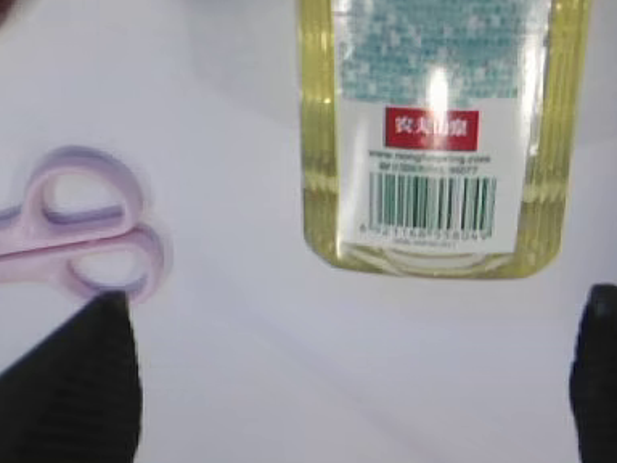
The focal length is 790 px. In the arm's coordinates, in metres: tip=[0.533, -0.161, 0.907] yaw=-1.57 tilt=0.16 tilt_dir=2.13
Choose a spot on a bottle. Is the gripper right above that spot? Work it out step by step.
Bottle: at (433, 29)
Where the gripper would land: (377, 170)
Error right in the image ~ 0.010 m
Error up in the image ~ 0.030 m
Image right, in the arm's axes = (cos(yaw), sin(yaw)) = (cos(-1.57), sin(-1.57)) = (0.001, -1.000)
Image up, in the arm's axes = (-sin(yaw), cos(yaw)) = (1.000, 0.001)
Move = error right * image right + error up * image up = 0.010 * (0.001, -1.000) + 0.030 * (1.000, 0.001) = (0.030, -0.010) m
New position = tip + move = (0.533, -0.161) + (0.030, -0.010) = (0.563, -0.171) m
Distance to move = sqrt(0.030**2 + (-0.010)**2) = 0.032 m
Lined up (within 0.02 m)? 0.032 >= 0.02, so no
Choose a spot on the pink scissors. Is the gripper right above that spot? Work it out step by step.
Pink scissors: at (18, 240)
Where the gripper would land: (377, 170)
Error right in the image ~ -0.115 m
Error up in the image ~ -0.066 m
Image right, in the arm's axes = (cos(yaw), sin(yaw)) = (cos(-1.57), sin(-1.57)) = (0.001, -1.000)
Image up, in the arm's axes = (-sin(yaw), cos(yaw)) = (1.000, 0.001)
Move = error right * image right + error up * image up = -0.115 * (0.001, -1.000) + (-0.066) * (1.000, 0.001) = (-0.066, 0.115) m
New position = tip + move = (0.533, -0.161) + (-0.066, 0.115) = (0.467, -0.046) m
Distance to move = sqrt((-0.066)**2 + 0.115**2) = 0.133 m
Lined up (within 0.02 m)? 0.133 >= 0.02, so no
